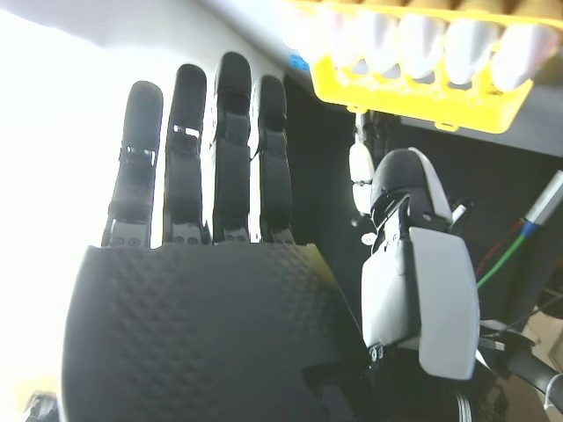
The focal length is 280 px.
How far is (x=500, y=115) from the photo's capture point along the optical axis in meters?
0.34

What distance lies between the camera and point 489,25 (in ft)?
0.71

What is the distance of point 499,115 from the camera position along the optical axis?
13.30 inches

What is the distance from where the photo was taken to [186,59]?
1.417ft

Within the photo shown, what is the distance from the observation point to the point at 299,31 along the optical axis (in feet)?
1.00

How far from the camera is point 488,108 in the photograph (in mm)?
343

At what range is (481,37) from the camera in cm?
22.4
